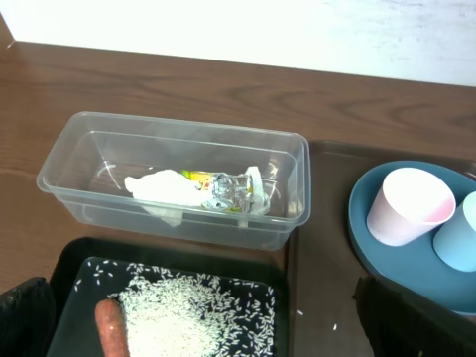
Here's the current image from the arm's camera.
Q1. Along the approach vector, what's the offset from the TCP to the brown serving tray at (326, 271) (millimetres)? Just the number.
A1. 239

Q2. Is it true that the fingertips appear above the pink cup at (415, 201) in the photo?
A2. no

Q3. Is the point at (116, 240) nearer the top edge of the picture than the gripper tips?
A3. yes

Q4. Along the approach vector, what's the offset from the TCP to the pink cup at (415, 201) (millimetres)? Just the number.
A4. 259

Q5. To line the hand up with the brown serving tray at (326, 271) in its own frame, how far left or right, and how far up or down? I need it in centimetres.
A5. right: 15.5, then down: 20.8

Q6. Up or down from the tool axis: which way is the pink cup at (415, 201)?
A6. down

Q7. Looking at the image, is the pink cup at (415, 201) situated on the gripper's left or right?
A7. right

